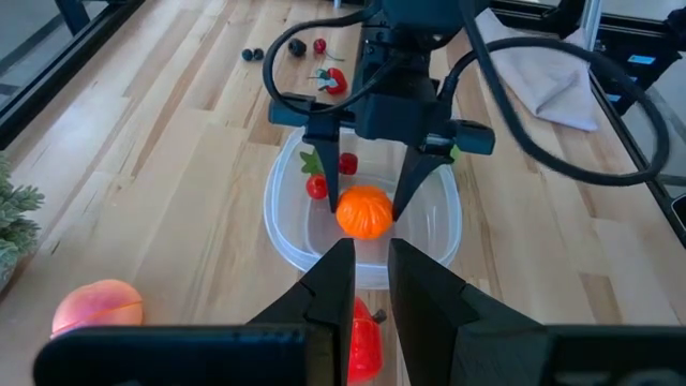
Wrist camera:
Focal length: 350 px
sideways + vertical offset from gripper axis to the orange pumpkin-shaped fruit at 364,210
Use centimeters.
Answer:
The alignment correction needed for the orange pumpkin-shaped fruit at 364,210 in the gripper frame is 0.6 centimeters right and 5.8 centimeters down.
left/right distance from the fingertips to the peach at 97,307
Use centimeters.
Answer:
That's 18.7 centimeters left.
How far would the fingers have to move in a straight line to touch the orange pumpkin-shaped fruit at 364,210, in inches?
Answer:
The fingertips are 7.5 inches from the orange pumpkin-shaped fruit at 364,210.
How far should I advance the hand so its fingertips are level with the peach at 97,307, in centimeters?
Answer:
10.5 centimeters forward.
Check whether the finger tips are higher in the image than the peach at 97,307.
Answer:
Yes.
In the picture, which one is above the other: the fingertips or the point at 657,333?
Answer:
In the picture, the fingertips are above the point at 657,333.
